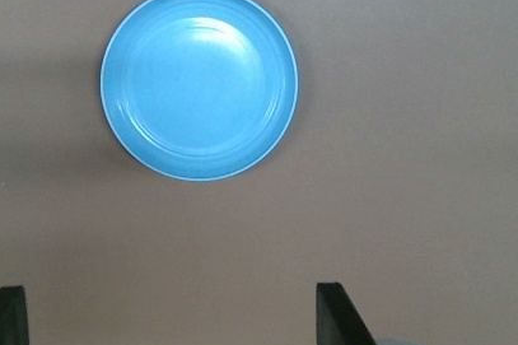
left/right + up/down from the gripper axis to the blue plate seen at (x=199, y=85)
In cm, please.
0.8 cm to the right and 4.6 cm up
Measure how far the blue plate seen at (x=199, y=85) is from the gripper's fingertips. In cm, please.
35.7 cm
